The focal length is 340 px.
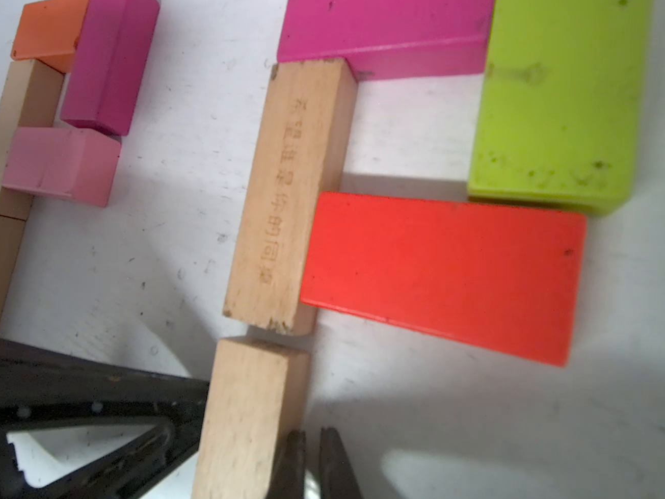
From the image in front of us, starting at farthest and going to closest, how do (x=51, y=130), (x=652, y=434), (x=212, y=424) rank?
(x=51, y=130), (x=212, y=424), (x=652, y=434)

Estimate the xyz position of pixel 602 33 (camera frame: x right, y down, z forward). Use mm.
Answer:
(58, -43, 78)

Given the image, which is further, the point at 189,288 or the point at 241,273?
the point at 189,288

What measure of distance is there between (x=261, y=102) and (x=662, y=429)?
13.6 cm

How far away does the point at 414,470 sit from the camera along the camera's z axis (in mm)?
90

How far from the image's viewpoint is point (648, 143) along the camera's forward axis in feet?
0.277

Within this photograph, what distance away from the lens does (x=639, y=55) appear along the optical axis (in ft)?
0.247

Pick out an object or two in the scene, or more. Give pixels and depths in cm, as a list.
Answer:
- lime green block (561,83): 8.0 cm

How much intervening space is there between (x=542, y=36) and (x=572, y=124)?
0.071ft

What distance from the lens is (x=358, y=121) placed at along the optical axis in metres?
0.112

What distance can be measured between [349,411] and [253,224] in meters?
0.058

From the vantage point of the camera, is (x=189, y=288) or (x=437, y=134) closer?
(x=437, y=134)

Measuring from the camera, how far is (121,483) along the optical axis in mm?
93

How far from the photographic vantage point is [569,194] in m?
0.076

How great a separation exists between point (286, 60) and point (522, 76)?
0.218 ft

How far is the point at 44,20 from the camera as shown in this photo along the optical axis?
164 mm

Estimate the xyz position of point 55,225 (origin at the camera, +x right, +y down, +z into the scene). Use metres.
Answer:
(-0.136, -0.011, 0.161)

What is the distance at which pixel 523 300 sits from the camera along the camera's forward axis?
7.6 cm
